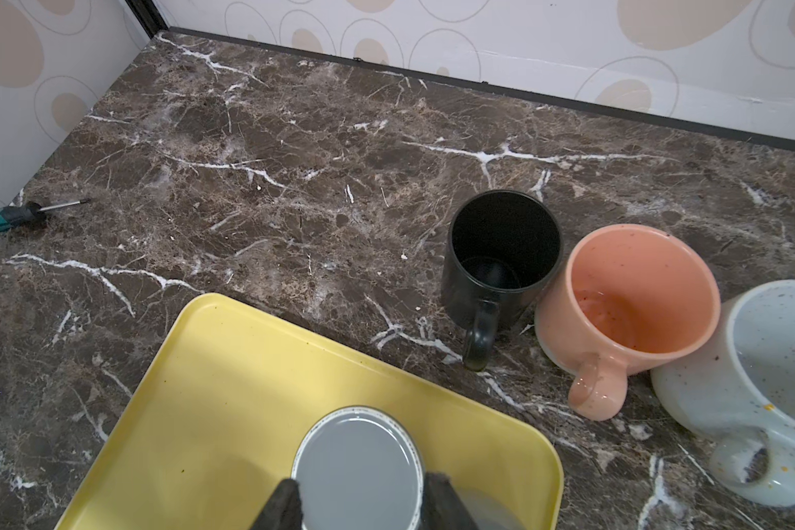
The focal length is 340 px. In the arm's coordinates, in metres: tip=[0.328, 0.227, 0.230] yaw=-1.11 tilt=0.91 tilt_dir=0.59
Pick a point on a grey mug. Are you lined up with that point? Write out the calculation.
Grey mug: at (358, 514)
Spot straight below the gripper: (389, 480)
Error right in the picture ≈ -0.017 m
Error up in the picture ≈ -0.015 m
Picture right, in the arm's axes = (cos(yaw), sin(yaw)) = (cos(-1.11), sin(-1.11)) = (0.445, -0.896)
Picture up, in the arm's axes = (-sin(yaw), cos(yaw)) = (0.896, 0.445)
Move = error right * picture right + error up * picture up = -0.017 * (0.445, -0.896) + (-0.015) * (0.896, 0.445) = (-0.021, 0.009) m
Target = tip + move = (0.328, 0.227) + (-0.021, 0.009) = (0.307, 0.236) m
Length of the move = sqrt((-0.021)^2 + 0.009^2) = 0.023 m
Lined up (within 0.02 m)? 0.023 >= 0.02, so no
